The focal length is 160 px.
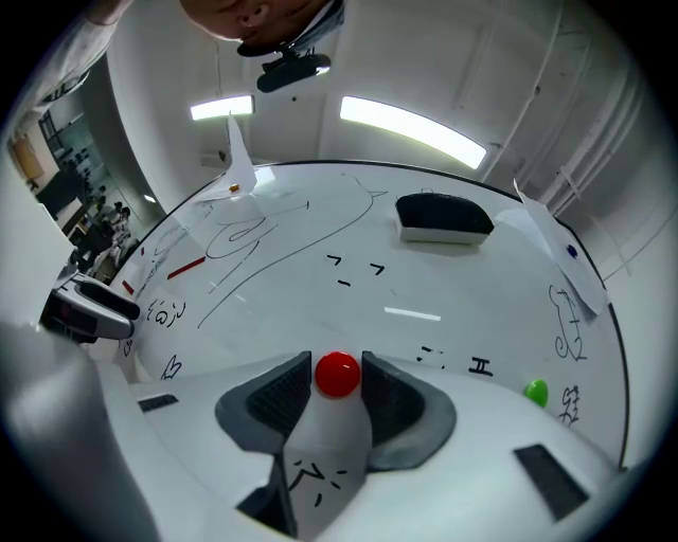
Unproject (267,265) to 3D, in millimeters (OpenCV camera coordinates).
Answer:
(-80, -8, 171)

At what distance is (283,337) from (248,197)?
0.316 meters

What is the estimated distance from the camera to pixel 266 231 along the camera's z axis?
8.32 inches

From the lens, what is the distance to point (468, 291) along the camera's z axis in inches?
5.05

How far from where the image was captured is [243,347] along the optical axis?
11.6cm

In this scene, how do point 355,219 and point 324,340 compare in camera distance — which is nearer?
point 324,340

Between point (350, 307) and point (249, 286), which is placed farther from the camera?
point (249, 286)

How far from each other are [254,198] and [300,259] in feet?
0.731

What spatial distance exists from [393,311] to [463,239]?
4.83 inches

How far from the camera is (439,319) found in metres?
0.117

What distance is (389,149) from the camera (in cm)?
164.4

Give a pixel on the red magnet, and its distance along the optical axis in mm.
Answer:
(337,374), 97 mm

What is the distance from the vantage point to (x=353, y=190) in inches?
10.36

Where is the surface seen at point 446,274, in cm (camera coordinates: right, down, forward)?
(10.8, 0.3, 14.2)

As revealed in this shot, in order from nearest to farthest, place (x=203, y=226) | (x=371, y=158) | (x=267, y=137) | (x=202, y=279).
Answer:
(x=202, y=279) < (x=203, y=226) < (x=371, y=158) < (x=267, y=137)

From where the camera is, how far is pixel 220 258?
0.614 ft

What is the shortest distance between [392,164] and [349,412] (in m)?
0.461

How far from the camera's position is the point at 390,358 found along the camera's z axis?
0.351 ft
